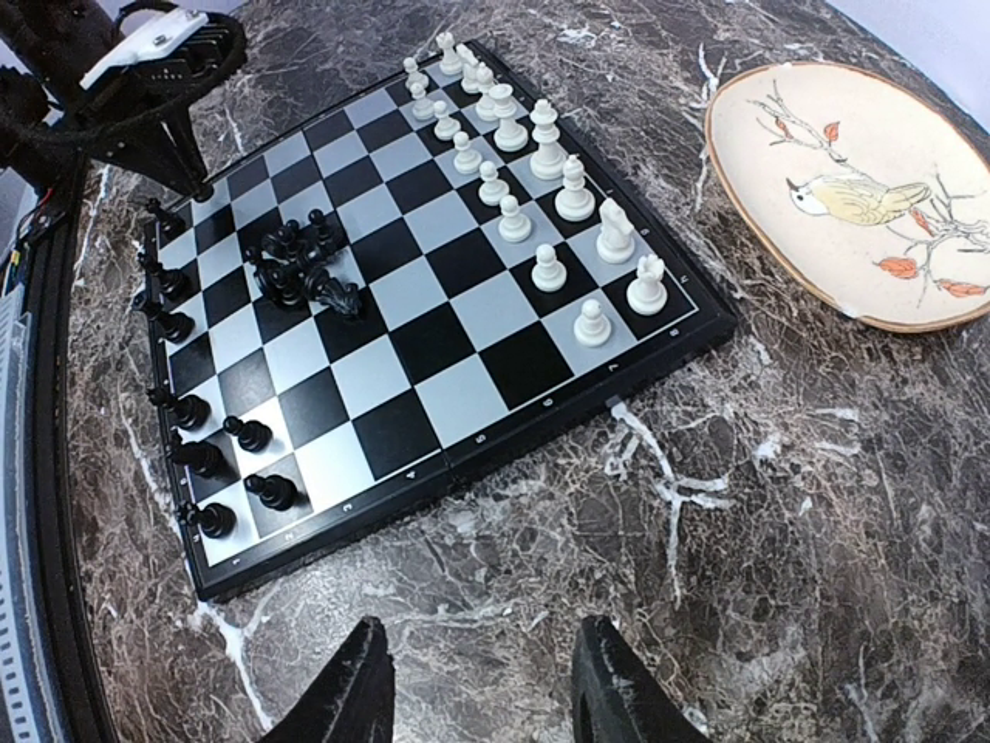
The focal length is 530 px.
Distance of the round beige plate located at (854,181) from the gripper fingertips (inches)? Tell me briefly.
11.9in.

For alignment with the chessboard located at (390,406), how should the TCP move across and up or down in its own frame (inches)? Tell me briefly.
Shift 1.6in left and 1.1in down.

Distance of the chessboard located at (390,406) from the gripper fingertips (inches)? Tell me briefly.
5.9in.

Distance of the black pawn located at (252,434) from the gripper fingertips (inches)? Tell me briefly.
7.1in.

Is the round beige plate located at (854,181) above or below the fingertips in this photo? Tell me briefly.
In the photo, the round beige plate located at (854,181) is above the fingertips.

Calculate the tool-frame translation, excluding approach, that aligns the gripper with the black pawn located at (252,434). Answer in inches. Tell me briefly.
The gripper should go 4.3in left and 1.6in down.

